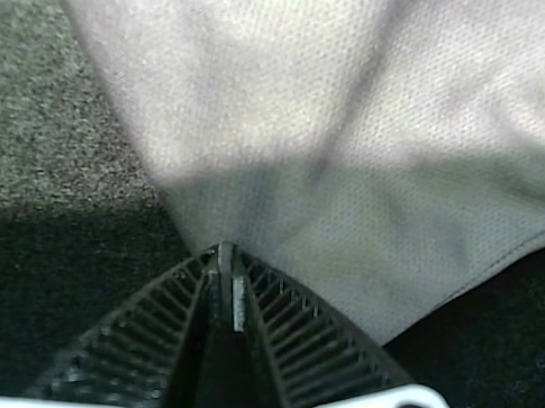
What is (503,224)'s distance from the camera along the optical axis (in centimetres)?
13.6

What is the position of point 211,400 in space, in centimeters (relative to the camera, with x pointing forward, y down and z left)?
(15.0, 5.6, 1.7)

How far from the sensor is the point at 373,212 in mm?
132

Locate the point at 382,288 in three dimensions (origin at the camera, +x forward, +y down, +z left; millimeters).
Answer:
(135, 22, -29)

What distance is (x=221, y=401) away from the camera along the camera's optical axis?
15.0 cm

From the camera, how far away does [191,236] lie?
0.132m

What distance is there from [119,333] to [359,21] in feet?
0.287

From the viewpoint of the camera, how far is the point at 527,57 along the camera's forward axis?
0.131 meters

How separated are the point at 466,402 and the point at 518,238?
55 mm

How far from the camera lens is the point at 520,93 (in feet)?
0.430

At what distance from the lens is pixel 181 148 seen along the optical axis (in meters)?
0.127

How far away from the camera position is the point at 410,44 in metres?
0.128

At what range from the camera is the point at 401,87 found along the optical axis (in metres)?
0.129

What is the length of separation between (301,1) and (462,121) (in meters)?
0.051

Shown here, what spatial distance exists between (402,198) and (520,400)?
0.078 metres

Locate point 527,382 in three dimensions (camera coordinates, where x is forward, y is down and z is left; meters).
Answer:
(0.157, 0.054, -0.077)

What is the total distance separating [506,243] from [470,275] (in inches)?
0.51

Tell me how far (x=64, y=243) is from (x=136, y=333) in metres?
0.058
